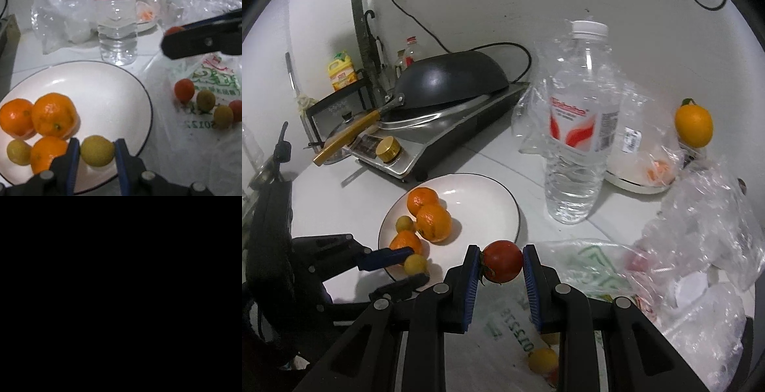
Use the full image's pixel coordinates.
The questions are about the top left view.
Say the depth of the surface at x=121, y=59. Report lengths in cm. 26.3 cm
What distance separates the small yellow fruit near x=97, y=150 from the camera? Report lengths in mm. 109 mm
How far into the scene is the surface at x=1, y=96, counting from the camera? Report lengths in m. 0.225 m
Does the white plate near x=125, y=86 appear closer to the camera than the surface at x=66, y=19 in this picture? yes
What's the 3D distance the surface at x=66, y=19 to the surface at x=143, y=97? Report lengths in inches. 8.4 in
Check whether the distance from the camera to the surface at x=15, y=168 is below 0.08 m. no
